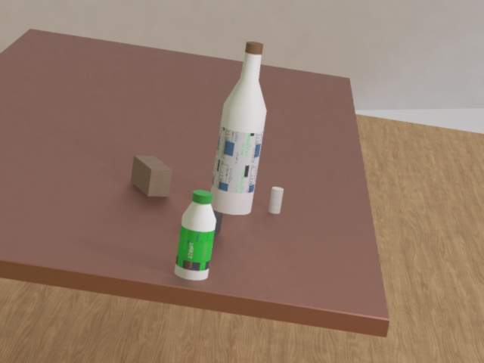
<question>What's the distance between the box near (151, 175) and the cylinder near (275, 200) (meters)? A rough figure will do.</question>
<answer>0.2</answer>
<question>What's the 3D distance the spot at pixel (31, 235) to the spot at pixel (237, 177) (meters)? A rough figure will do.</question>
<answer>0.4</answer>
<question>Of the cylinder near (275, 200) and the spot at pixel (187, 277), which one is farther from the camera?</question>
<answer>cylinder near (275, 200)</answer>
<question>What depth does the camera see the bottle near (240, 139) at (meters)? A rough figure will do.</question>
<answer>2.4</answer>
<question>Can you tell me which is farther away, the spot at pixel (225, 152) or the spot at pixel (364, 40)?</question>
<answer>spot at pixel (364, 40)</answer>
<question>Can you tell how far the box near (151, 175) is from the camera (meters)? A rough figure will do.</question>
<answer>2.5</answer>
<question>What distance is the spot at pixel (31, 235) from the camera at (meters)? A rough figure will do.</question>
<answer>2.2</answer>
